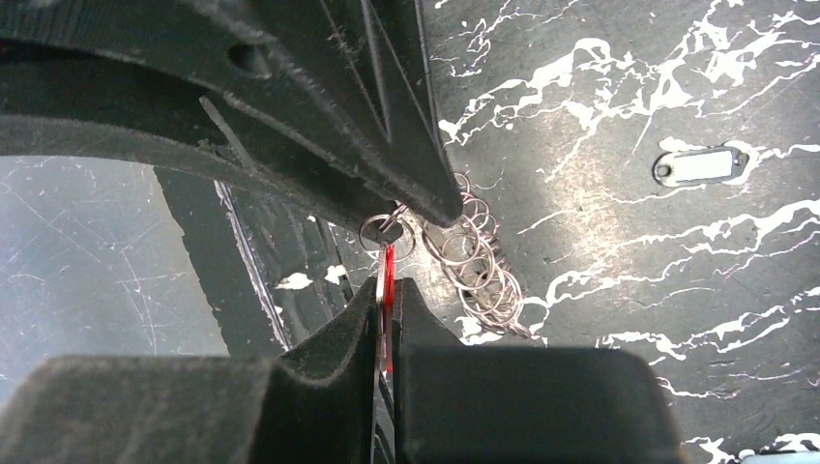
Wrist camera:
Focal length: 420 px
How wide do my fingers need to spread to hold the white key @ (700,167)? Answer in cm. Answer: 2.1 cm
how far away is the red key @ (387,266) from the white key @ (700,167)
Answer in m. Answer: 0.226 m
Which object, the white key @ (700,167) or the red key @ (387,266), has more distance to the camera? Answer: the white key
